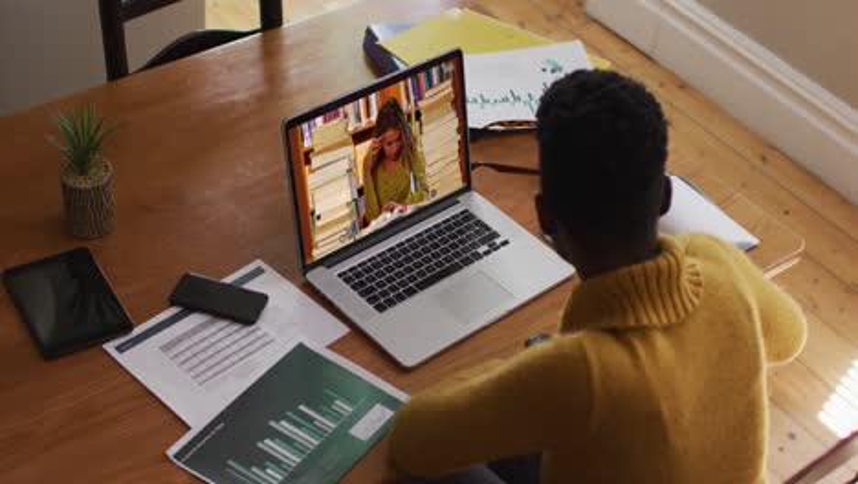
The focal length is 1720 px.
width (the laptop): 0.3 m.
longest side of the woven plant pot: 0.1 m.
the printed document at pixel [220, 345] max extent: 0.3 m.
